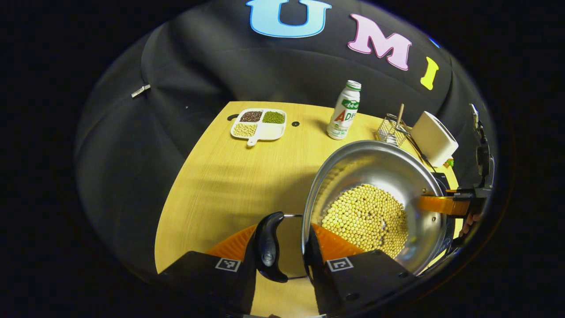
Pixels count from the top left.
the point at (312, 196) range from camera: 4.8 inches
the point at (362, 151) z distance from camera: 7.2 inches
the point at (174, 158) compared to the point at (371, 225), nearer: The point at (371, 225)
